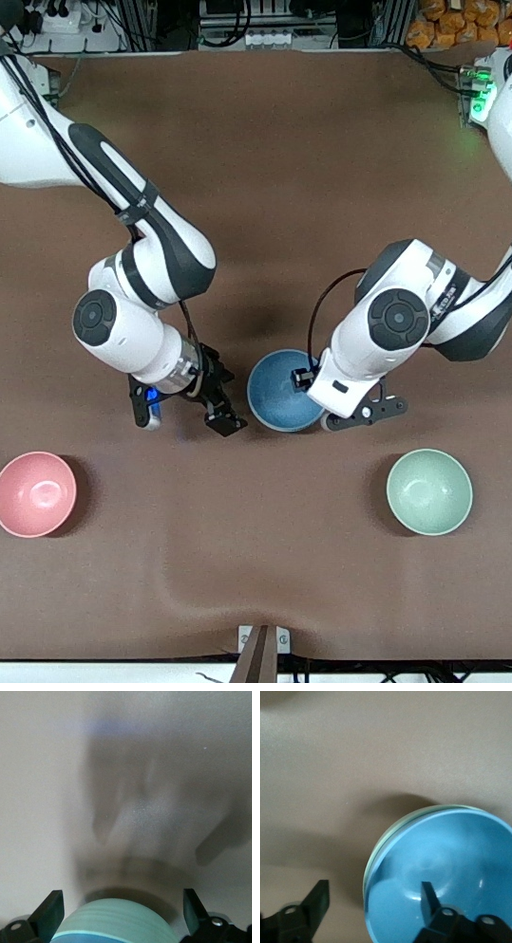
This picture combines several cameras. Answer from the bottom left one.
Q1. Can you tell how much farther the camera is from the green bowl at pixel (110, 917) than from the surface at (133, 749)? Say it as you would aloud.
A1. Three centimetres.

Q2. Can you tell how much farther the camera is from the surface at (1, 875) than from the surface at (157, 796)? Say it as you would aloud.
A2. Eleven centimetres.

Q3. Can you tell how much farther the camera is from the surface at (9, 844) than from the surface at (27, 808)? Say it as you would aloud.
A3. Three centimetres.

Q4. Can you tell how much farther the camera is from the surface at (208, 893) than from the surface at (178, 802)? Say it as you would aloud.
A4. Three centimetres.

